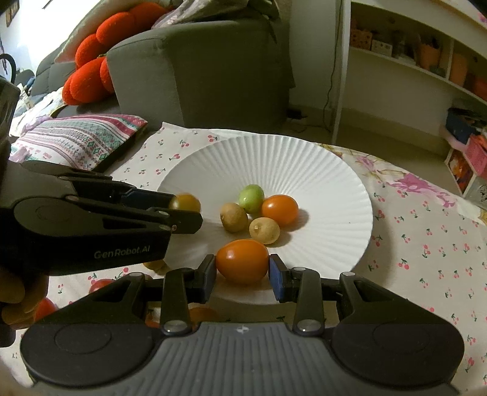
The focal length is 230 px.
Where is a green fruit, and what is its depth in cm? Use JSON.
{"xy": [251, 198], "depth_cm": 22.6}
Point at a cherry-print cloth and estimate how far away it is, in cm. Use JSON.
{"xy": [425, 252], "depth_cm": 19.7}
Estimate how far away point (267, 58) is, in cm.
58.6
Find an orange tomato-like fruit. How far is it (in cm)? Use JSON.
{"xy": [242, 260], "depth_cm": 13.2}
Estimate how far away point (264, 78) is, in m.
0.620
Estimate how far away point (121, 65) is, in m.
0.327
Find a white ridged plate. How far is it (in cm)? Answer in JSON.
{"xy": [328, 238], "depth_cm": 19.3}
